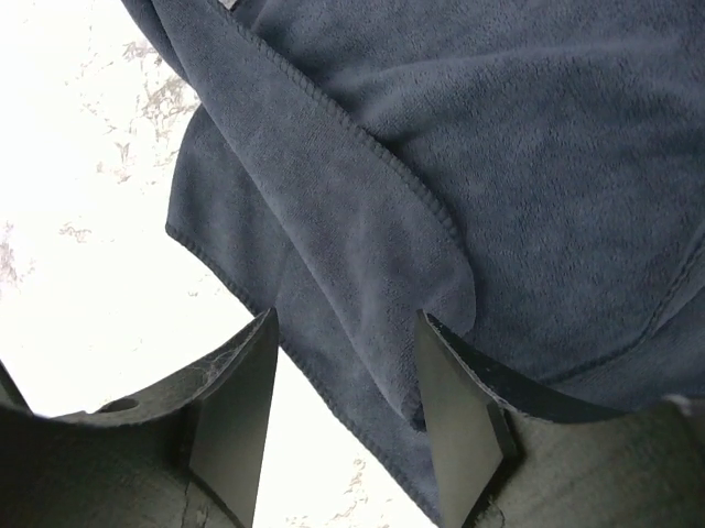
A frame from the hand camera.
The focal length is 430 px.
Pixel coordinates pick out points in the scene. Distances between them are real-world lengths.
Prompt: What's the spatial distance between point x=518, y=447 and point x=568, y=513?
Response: 9 millimetres

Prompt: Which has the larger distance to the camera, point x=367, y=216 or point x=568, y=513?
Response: point x=367, y=216

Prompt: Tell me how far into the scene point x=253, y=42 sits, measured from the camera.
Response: 208 millimetres

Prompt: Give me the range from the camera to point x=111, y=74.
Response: 301 millimetres

